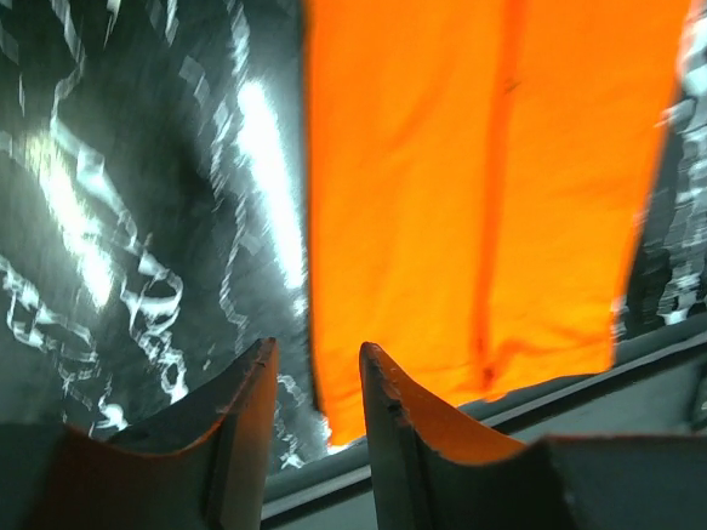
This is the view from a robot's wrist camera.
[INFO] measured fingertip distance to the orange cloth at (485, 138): 158 millimetres
